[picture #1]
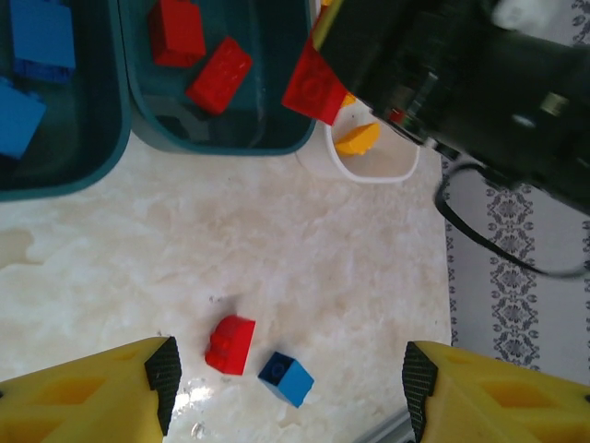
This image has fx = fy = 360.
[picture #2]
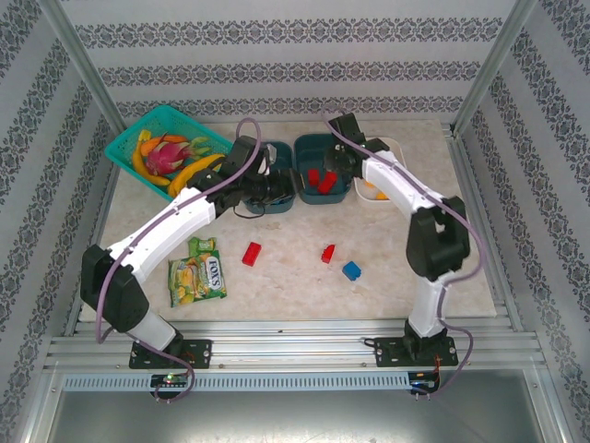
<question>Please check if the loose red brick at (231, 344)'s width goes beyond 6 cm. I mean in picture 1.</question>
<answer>no</answer>
